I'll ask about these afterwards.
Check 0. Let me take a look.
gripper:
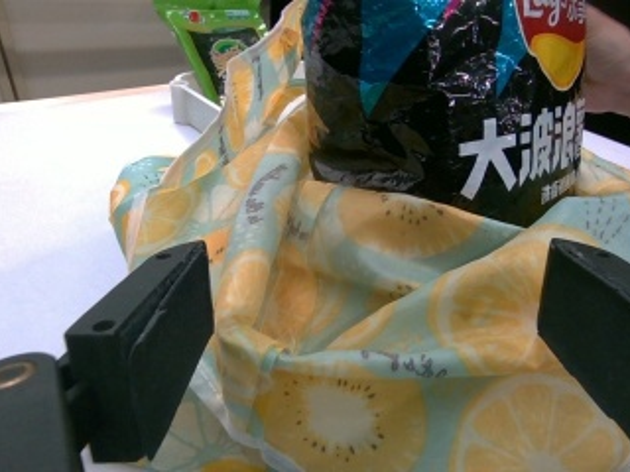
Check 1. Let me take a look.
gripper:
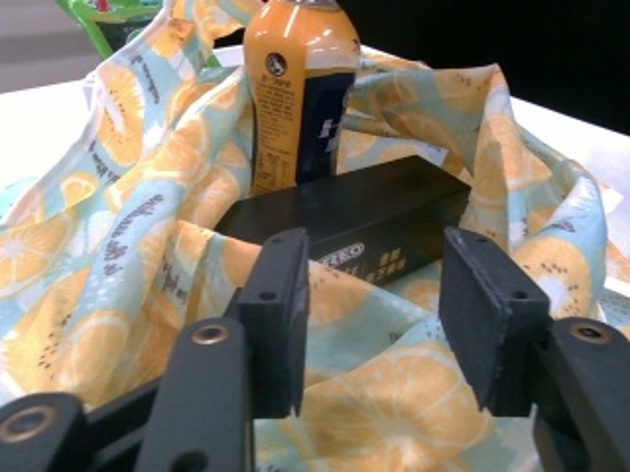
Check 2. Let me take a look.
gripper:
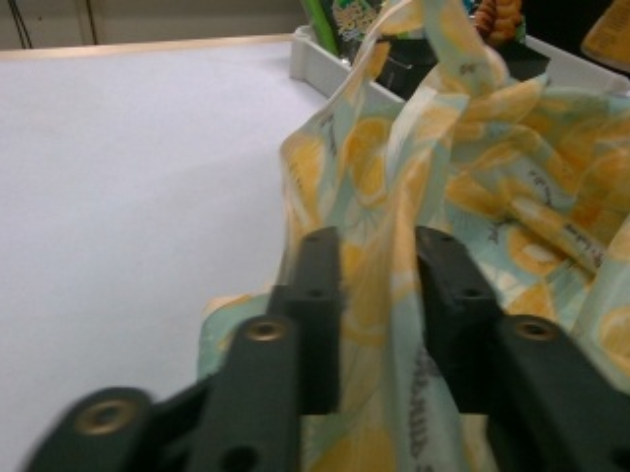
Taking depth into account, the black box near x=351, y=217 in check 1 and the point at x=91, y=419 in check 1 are 163mm apart.
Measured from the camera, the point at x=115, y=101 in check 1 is 184mm away.
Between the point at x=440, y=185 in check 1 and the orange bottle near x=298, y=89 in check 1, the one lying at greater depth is the point at x=440, y=185 in check 1.
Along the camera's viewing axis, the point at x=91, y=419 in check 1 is 63mm out.
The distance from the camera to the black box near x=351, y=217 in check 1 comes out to 213mm.
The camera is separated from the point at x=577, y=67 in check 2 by 483mm.
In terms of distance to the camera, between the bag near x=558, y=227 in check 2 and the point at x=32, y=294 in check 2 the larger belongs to the bag near x=558, y=227 in check 2.
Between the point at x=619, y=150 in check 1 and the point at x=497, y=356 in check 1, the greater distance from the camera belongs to the point at x=619, y=150 in check 1.
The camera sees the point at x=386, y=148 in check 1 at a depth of 285mm.
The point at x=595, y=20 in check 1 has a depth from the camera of 987mm.
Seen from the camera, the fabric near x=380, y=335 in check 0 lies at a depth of 118mm.
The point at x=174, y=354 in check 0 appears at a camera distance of 78mm.
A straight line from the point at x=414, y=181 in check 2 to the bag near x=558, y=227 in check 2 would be 147mm long.
